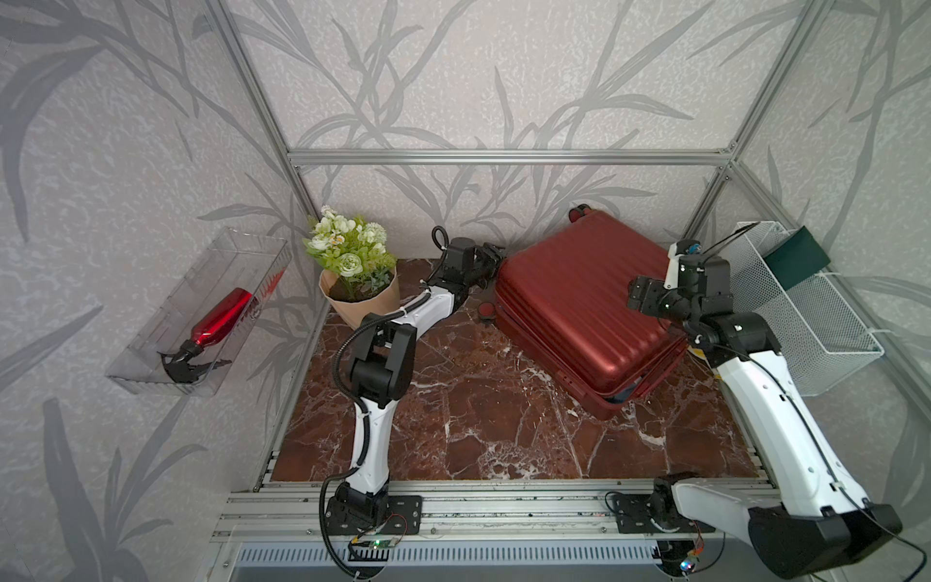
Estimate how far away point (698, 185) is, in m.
1.058
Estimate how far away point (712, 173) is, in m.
1.020
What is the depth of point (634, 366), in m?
0.759
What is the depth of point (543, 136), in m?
0.945
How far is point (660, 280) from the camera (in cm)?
64.5
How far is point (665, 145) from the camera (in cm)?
96.8
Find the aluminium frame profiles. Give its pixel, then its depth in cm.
(343, 156), 95.7 cm
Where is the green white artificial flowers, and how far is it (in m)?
(356, 250), 0.866 m
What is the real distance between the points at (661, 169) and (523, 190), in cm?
39.5
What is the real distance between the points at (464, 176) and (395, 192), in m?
0.216
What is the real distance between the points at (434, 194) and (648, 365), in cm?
75.4
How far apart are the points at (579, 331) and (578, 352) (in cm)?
4.7
